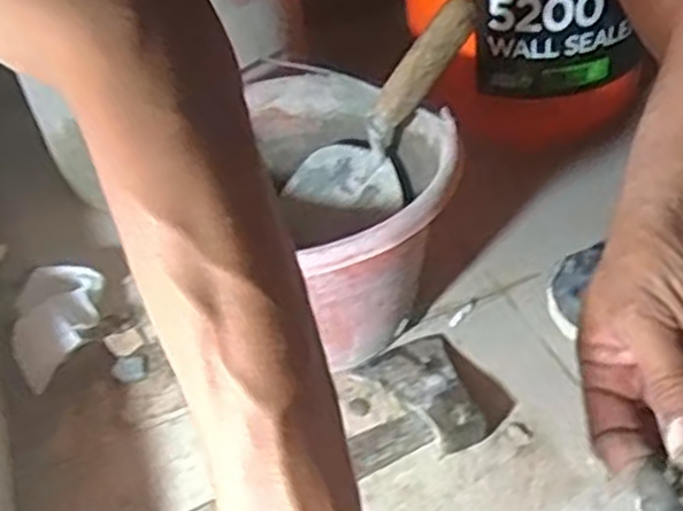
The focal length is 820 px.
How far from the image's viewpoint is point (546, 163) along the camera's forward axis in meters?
0.908

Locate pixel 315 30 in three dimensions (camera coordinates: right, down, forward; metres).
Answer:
(-0.033, -0.292, 1.061)

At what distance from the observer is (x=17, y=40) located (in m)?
0.316

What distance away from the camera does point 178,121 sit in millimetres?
306

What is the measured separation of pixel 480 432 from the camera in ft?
1.967

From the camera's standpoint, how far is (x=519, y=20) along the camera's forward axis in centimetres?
76.7

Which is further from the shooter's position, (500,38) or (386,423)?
(500,38)

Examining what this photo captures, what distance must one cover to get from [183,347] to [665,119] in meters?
0.243

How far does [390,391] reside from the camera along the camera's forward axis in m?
0.634

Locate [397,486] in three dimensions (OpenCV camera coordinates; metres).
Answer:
(0.040, 0.160, 0.587)

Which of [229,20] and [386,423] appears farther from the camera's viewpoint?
[229,20]

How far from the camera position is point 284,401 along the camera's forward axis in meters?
0.303

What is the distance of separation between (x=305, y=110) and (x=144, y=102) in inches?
16.79

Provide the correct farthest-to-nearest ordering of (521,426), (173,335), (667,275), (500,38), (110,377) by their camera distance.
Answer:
(500,38), (110,377), (521,426), (667,275), (173,335)

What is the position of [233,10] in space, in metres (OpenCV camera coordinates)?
(-0.092, -0.211, 0.709)

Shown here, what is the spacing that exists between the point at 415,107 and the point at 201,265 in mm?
374

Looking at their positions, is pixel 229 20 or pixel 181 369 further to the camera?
pixel 229 20

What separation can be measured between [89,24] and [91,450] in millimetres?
413

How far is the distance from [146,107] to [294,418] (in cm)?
12.4

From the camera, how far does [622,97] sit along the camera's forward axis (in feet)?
2.875

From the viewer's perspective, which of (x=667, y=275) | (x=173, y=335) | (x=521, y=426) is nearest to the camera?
(x=173, y=335)

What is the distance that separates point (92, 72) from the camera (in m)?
0.307

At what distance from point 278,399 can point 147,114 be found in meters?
0.112
